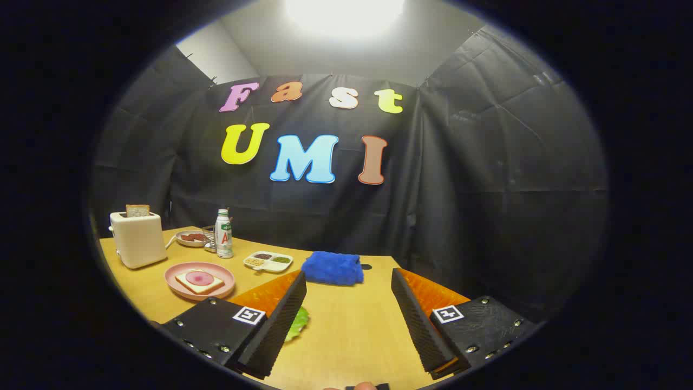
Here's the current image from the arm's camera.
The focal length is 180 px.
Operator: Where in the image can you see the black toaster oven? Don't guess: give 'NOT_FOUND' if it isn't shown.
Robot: NOT_FOUND
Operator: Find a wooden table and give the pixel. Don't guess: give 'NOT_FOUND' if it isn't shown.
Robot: <352, 330>
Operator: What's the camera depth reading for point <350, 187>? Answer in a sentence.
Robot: From where the picture was taken, point <350, 187> is about 968 millimeters away.
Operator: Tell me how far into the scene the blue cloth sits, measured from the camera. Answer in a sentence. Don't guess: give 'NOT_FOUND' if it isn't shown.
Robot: Measured from the camera, the blue cloth is 509 millimeters away.
